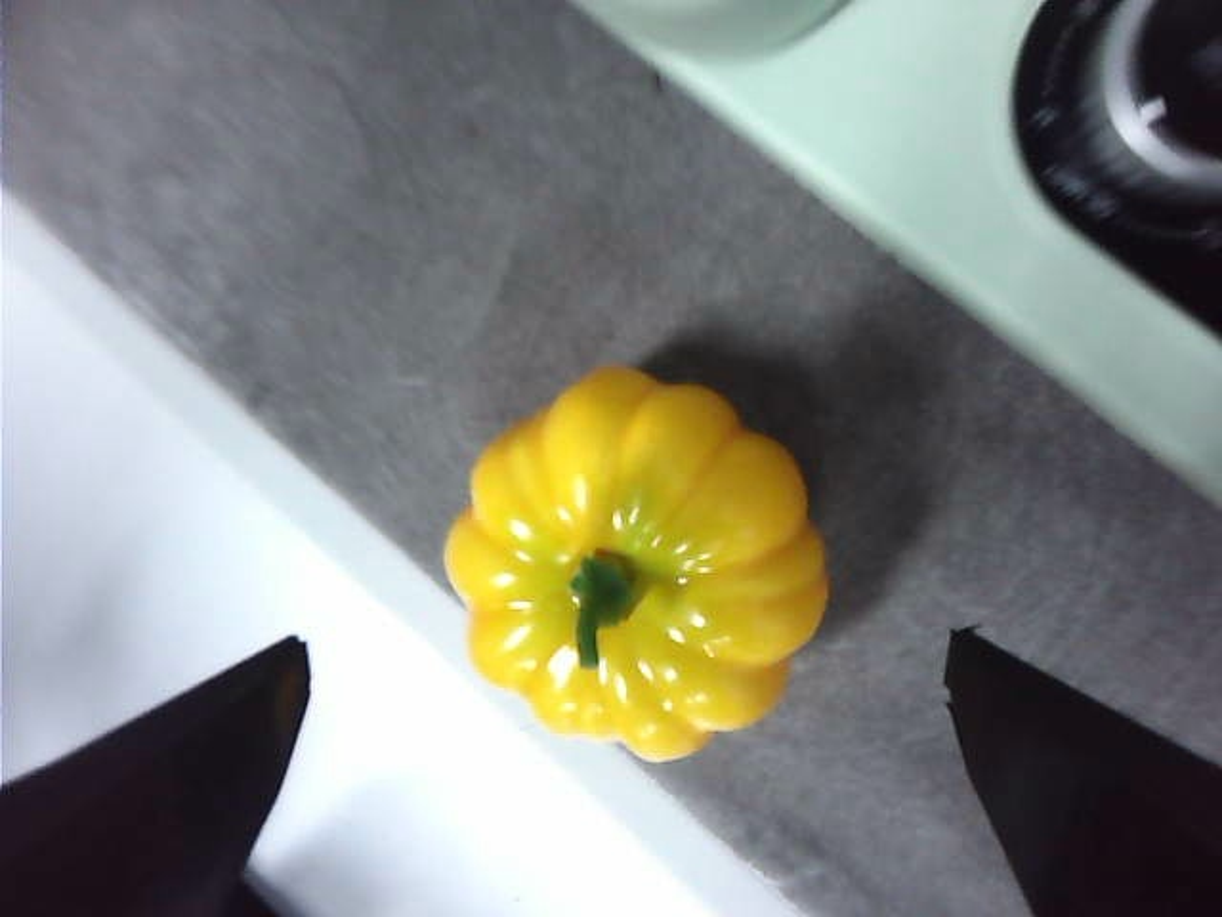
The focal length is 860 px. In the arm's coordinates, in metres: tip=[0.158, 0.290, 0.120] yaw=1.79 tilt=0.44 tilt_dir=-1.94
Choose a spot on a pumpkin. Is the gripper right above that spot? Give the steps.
Pumpkin: pixel (634, 562)
Where the gripper would land: (716, 581)
Offset right in the image ≈ -0.016 m
Offset up in the image ≈ 0.003 m
Image right, in the arm's axes = (cos(yaw), sin(yaw)) = (cos(1.79), sin(1.79)) = (-0.217, 0.976)
Image up, in the arm's axes = (-sin(yaw), cos(yaw)) = (-0.976, -0.217)
Move = offset right × image right + offset up × image up = -0.016 × (-0.217, 0.976) + 0.003 × (-0.976, -0.217) = (0.001, -0.016) m
New position = tip + move = (0.158, 0.290) + (0.001, -0.016) = (0.159, 0.274) m
Distance to move = √(0.001² + (-0.016)²) = 0.016 m
Lined up (within 0.02 m)? 0.016 < 0.02, so yes
